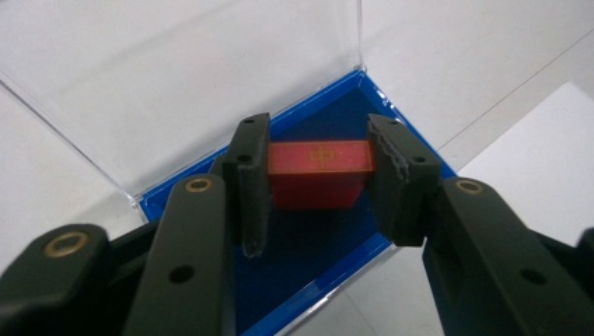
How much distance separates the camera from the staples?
Not in view
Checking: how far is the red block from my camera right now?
Approximately 102mm
